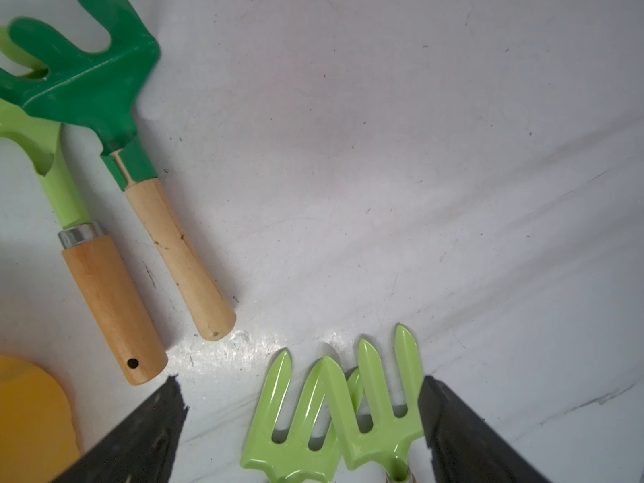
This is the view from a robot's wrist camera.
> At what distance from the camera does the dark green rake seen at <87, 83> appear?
It's 119 millimeters away.
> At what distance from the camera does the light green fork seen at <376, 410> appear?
It's 191 millimeters away.
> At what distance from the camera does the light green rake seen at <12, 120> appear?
It's 120 millimeters away.
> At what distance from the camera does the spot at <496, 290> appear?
It's 192 millimeters away.
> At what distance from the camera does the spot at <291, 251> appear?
It's 164 millimeters away.
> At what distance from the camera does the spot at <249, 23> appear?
It's 136 millimeters away.
